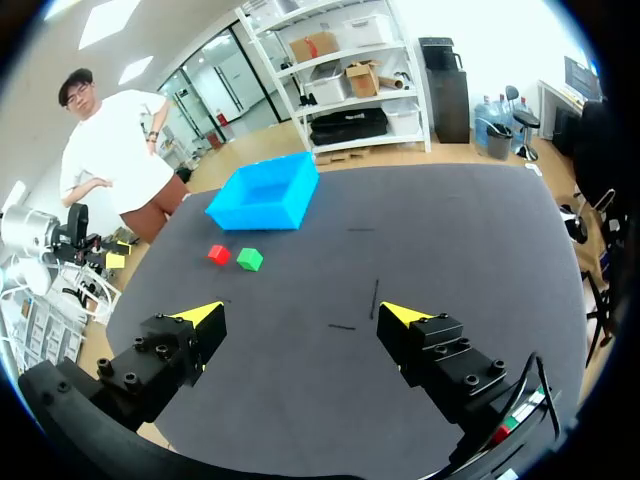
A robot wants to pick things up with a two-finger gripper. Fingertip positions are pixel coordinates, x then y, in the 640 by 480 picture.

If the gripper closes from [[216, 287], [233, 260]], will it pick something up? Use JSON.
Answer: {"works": false, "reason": "misses"}

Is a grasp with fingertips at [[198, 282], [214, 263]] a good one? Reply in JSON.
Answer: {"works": false, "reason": "finger_hits_object"}

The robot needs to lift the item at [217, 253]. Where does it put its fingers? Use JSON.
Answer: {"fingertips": [[213, 267], [230, 247]]}

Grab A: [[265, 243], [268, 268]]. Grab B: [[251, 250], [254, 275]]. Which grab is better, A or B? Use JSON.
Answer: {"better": "B", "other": "slips"}

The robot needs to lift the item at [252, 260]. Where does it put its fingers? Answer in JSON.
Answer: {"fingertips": [[249, 280], [260, 246]]}

